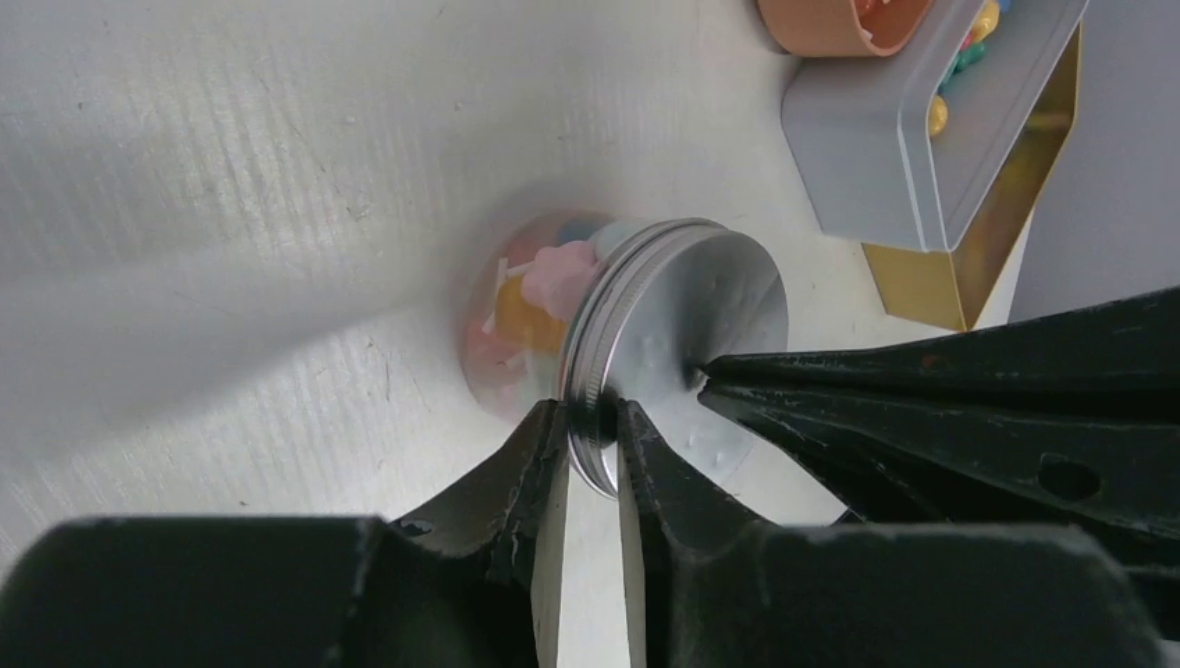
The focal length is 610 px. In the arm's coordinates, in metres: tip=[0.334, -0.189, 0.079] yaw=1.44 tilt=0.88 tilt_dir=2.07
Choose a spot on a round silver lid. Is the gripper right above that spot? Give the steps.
Round silver lid: at (686, 302)
Where the gripper would land: (515, 374)
Gap right in the picture ≈ 0.029 m
Gap up in the picture ≈ 0.024 m
Picture right, in the arm's axes = (cos(yaw), sin(yaw)) = (cos(1.44), sin(1.44)) = (0.130, 0.991)
Picture up, in the arm's axes = (-sin(yaw), cos(yaw)) = (-0.991, 0.130)
Move = gap right × picture right + gap up × picture up = 0.029 × (0.130, 0.991) + 0.024 × (-0.991, 0.130) = (-0.020, 0.032) m
New position = tip + move = (0.334, -0.189) + (-0.020, 0.032) = (0.314, -0.157) m
Length of the move = √((-0.020)² + 0.032²) = 0.038 m
Lined up (within 0.02 m)? 0.038 ≥ 0.02, so no
